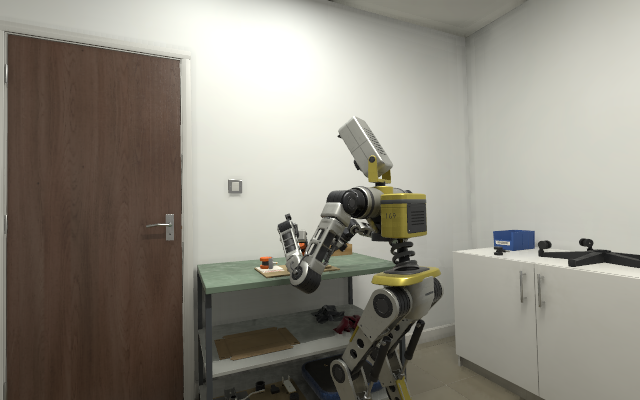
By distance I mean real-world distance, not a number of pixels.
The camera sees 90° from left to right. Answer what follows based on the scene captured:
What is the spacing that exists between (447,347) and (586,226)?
1279 mm

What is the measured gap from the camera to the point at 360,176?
93.79 inches

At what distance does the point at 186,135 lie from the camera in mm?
1886

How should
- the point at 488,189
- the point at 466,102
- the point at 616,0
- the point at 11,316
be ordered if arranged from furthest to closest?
the point at 466,102
the point at 488,189
the point at 616,0
the point at 11,316

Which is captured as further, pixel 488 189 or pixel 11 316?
pixel 488 189

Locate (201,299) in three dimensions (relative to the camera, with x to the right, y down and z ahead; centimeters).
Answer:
(-68.9, 57.9, 186.0)

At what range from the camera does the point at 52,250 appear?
5.330ft

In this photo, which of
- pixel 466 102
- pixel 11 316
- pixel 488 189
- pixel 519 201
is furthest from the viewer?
pixel 466 102

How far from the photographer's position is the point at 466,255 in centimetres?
209.0

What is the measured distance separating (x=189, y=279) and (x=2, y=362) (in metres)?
0.883

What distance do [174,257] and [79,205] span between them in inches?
21.51

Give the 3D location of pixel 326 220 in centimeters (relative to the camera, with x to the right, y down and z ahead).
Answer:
(2.2, 7.1, 110.6)

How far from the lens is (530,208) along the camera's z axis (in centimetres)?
236.2

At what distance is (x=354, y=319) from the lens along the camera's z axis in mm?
1803

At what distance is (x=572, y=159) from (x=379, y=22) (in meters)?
1.688

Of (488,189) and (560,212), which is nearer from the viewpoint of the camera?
(560,212)

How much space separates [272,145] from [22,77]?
1306mm

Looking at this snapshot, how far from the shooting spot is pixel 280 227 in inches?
50.41

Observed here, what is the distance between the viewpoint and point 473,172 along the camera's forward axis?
2.812 m

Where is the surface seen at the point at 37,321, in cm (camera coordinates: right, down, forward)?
(-140.6, 60.5, 159.1)

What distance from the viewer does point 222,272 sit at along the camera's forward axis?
5.338 ft

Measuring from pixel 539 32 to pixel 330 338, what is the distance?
2.530 m

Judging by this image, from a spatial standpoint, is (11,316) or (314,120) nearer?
(11,316)
